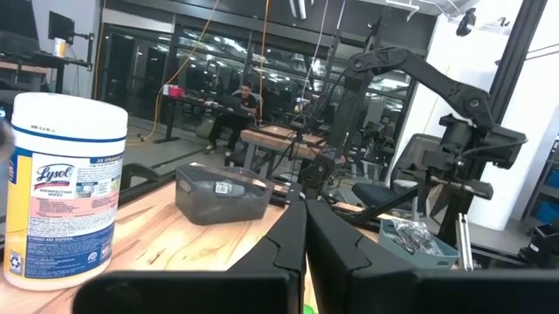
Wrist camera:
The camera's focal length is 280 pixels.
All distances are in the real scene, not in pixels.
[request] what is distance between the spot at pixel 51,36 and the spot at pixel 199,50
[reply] I'd say 1.71 meters.
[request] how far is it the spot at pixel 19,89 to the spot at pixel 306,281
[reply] 3.94 meters
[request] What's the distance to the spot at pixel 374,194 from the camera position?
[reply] About 2.16 meters.
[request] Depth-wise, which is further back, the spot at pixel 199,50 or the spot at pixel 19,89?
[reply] The spot at pixel 199,50.
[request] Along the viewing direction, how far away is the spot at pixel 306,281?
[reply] Estimated at 0.46 meters.
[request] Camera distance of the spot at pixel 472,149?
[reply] I'd estimate 0.58 meters.
